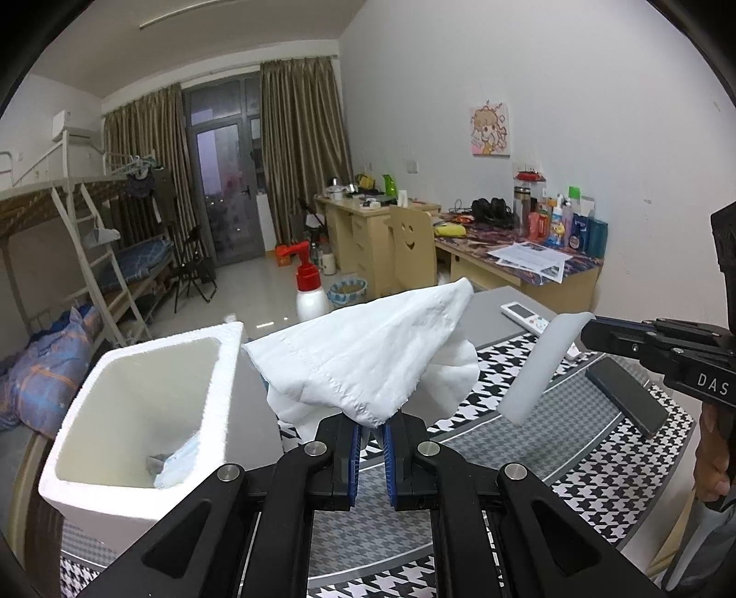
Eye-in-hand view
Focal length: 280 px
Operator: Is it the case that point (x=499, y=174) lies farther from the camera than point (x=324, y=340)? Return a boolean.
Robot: True
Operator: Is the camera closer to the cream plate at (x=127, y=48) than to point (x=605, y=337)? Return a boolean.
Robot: Not in this picture
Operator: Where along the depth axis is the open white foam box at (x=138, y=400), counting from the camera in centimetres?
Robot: Approximately 21 cm
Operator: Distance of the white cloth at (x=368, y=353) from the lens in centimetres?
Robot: Approximately 10 cm
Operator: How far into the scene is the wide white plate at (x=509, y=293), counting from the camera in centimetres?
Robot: Not in this picture
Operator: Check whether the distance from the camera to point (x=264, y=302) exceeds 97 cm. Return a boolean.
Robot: True
